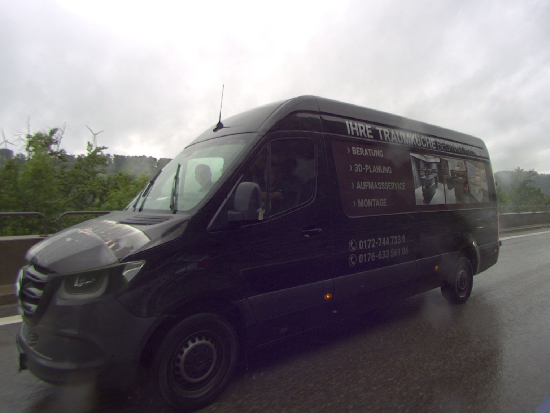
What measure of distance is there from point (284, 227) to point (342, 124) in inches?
53.7

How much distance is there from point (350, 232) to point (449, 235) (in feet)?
7.20

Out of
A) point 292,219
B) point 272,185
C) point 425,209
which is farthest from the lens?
point 425,209

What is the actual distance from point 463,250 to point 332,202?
354 centimetres

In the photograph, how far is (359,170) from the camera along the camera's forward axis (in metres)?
3.81

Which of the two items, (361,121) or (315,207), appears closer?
(315,207)

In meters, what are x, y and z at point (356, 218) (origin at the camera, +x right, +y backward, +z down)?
(0.85, -3.70, 0.12)

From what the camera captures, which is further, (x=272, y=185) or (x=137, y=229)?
(x=272, y=185)

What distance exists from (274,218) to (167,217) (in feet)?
3.29

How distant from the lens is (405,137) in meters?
4.48

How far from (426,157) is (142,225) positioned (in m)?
3.62

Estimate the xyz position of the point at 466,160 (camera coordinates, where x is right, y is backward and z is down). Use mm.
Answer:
(3014, -5519, -699)

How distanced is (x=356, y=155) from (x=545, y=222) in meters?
23.6

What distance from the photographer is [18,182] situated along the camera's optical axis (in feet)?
39.2

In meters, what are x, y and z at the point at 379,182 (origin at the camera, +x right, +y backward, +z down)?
(1.19, -4.03, -0.26)

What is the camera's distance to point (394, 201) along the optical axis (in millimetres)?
4134

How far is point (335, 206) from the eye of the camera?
354cm

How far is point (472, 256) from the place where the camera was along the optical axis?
5.53 metres

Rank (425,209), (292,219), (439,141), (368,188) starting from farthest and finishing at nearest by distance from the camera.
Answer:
(439,141)
(425,209)
(368,188)
(292,219)

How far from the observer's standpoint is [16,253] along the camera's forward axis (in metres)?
5.83

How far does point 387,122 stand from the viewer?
158 inches

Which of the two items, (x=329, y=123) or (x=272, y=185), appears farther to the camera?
(x=329, y=123)

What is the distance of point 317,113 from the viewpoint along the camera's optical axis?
3433 mm
